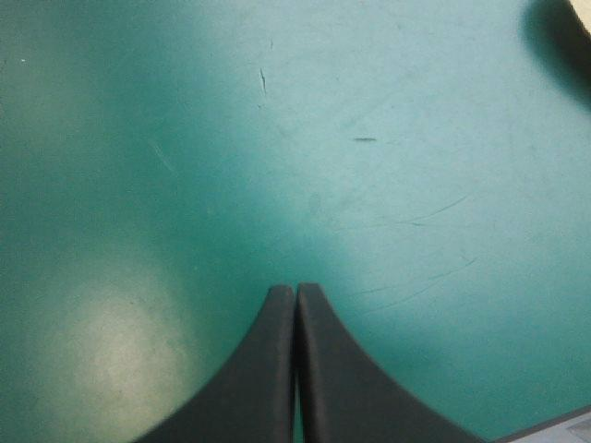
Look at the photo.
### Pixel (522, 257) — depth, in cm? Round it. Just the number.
18

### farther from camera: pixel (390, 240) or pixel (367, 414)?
pixel (390, 240)

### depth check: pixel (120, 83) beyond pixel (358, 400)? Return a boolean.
true

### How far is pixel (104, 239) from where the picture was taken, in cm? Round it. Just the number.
19

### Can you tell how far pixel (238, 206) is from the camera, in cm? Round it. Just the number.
19

